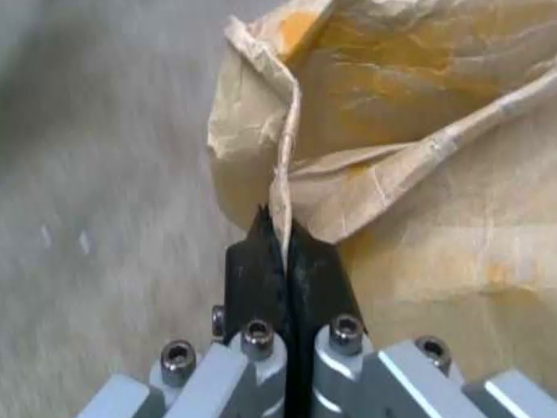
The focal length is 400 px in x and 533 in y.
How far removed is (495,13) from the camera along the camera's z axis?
15.8 cm

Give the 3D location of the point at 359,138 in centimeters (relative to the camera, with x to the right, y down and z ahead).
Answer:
(3.4, -2.2, 17.4)

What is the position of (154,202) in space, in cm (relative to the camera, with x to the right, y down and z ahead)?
(-9.4, -0.4, 29.0)

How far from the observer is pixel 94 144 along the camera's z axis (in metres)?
0.327

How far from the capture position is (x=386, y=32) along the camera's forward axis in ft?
0.523

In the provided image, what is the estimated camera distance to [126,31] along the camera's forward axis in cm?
41.7

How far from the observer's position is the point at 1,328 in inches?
9.28

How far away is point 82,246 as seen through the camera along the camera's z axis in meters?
0.270

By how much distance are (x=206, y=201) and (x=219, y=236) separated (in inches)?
1.09

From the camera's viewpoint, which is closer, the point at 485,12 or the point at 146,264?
the point at 485,12

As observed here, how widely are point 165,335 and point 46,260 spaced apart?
0.105 meters

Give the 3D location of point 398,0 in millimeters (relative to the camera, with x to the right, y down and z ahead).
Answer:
(44, -58, 155)

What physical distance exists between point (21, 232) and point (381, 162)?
0.262 meters

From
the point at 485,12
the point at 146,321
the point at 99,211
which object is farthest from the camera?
the point at 99,211

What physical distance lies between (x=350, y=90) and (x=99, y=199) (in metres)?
0.211

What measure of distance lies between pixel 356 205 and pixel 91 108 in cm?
29.1

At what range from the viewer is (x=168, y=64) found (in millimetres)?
382

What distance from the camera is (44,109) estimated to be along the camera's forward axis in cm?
35.6

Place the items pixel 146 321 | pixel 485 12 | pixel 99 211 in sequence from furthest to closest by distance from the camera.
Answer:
pixel 99 211, pixel 146 321, pixel 485 12

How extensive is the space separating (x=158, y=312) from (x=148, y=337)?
0.014 m

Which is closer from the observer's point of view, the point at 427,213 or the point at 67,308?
the point at 427,213

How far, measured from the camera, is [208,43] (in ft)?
1.303

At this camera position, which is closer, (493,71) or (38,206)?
(493,71)
